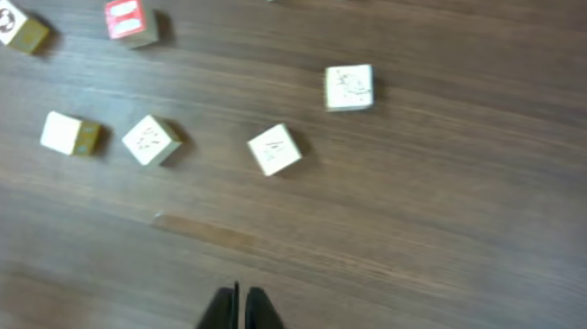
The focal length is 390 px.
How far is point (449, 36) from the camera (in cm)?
30.9
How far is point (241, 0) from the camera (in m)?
0.33
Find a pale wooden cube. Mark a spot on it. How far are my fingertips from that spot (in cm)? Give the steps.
Where the fingertips would meet: pixel (240, 305), depth ≈ 9.5 cm
Pale wooden cube: pixel (275, 149), depth ≈ 29.8 cm
Ahead = object depth - fingertip depth = 29.8 - 9.5 = 20.3 cm
Right of the fingertips ≈ 2.6 cm
Down from the fingertips ≈ -4.6 cm
Total distance = √(ahead² + right² + down²) = √(20.3² + 2.6² + (-4.6)²) = 21.0 cm
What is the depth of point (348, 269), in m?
0.32
